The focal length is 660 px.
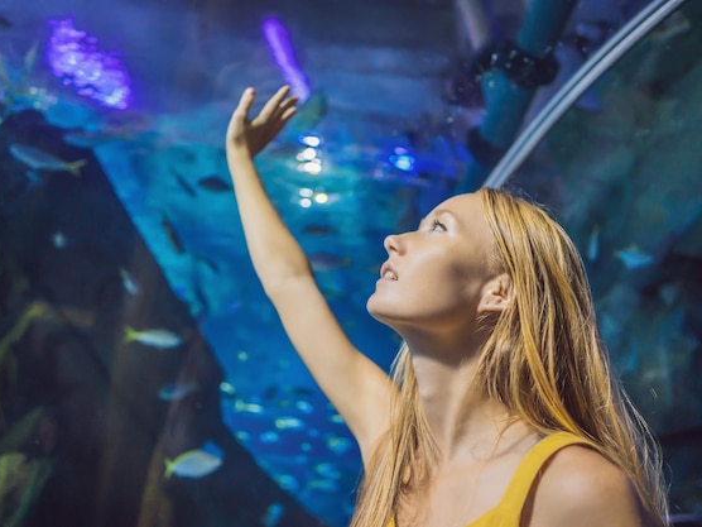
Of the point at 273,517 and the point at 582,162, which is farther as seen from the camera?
the point at 273,517

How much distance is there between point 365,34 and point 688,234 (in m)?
2.46

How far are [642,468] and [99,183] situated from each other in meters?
4.30

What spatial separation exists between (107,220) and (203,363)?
1429 mm

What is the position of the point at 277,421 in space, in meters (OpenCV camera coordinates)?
(-0.72, 1.53, 6.40)

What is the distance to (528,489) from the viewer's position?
136 centimetres

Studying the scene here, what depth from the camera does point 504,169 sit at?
436cm

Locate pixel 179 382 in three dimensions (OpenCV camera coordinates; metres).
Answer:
(-1.29, 0.90, 4.99)

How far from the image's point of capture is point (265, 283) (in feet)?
7.10

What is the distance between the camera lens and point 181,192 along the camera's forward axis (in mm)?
5443

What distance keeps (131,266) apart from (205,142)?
1.09 meters

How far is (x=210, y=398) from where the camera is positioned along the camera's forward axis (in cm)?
543

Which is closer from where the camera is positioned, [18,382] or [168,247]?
[18,382]

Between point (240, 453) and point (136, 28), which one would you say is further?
point (240, 453)

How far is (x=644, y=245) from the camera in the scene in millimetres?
4254

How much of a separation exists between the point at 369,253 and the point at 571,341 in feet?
13.9

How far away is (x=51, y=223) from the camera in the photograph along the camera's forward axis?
4.52 m

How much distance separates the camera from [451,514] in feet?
5.18

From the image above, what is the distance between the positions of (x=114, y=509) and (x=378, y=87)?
339 centimetres

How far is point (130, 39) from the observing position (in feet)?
14.3

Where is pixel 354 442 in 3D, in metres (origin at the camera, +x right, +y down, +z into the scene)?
(0.03, 1.77, 6.53)
